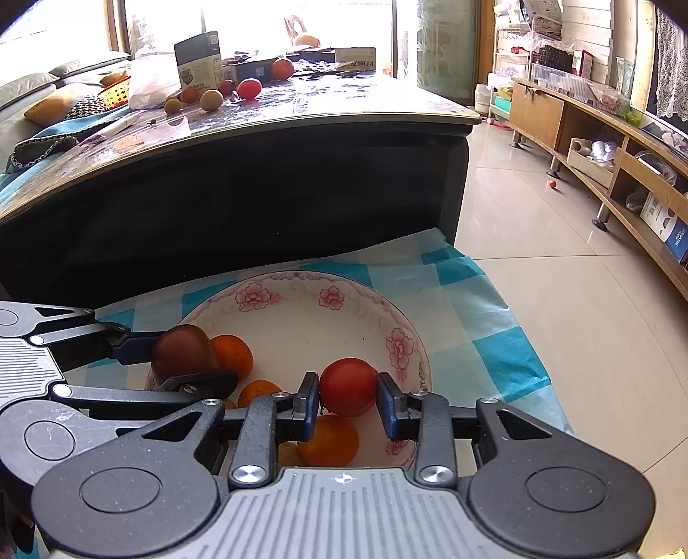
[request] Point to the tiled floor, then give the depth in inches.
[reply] (559, 280), 26.4 in
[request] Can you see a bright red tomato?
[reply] Yep.
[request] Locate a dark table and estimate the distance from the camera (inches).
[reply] (258, 181), 8.9 in
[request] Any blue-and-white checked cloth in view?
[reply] Yep.
